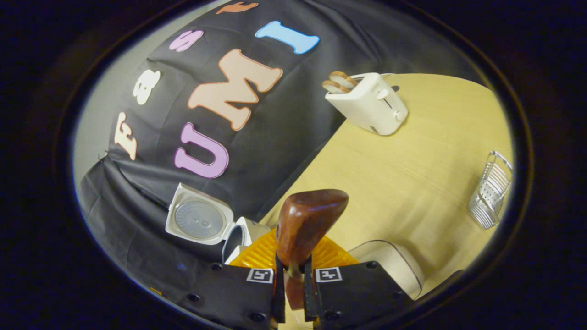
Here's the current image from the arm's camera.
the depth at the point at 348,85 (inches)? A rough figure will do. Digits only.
13
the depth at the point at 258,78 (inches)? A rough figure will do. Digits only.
20
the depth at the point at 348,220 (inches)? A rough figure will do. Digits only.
13
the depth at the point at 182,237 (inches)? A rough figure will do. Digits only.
16
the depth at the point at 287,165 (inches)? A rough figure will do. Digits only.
29
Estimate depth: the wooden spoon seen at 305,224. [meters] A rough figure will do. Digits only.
0.07
